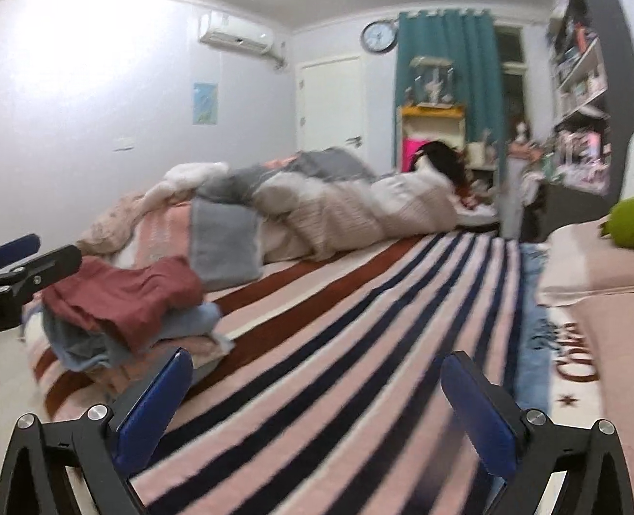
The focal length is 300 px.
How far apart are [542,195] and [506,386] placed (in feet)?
4.863

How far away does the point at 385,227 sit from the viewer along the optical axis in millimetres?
1016

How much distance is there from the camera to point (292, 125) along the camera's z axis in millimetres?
3469

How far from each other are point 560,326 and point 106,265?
3.033 ft

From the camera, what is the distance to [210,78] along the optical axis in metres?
2.370

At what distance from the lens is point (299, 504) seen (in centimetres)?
22.7

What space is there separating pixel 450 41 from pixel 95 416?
331.7cm

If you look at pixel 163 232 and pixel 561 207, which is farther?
pixel 561 207

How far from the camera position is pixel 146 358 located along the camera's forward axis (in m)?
0.322

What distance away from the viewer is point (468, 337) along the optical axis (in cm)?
51.3

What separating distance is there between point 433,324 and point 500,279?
14.37 inches

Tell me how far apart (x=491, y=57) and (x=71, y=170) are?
366.1 cm

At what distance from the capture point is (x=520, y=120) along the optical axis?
2.151m

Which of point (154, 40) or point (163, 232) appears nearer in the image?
point (163, 232)

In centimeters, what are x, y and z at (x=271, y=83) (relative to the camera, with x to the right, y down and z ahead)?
(-52.0, -202.6, 303.2)

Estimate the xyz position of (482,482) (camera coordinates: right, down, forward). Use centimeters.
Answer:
(18.8, 25.2, 22.5)

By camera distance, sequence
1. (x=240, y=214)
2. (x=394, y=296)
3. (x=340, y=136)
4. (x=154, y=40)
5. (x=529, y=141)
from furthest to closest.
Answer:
(x=340, y=136) > (x=529, y=141) > (x=154, y=40) > (x=240, y=214) > (x=394, y=296)

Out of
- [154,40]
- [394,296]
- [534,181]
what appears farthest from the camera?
[154,40]

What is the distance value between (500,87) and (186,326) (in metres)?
3.023

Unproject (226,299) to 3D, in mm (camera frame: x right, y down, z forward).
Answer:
(-209, 96, 661)

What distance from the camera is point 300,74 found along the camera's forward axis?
325.3 cm

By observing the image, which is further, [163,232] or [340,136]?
[340,136]

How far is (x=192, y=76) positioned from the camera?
2208 millimetres
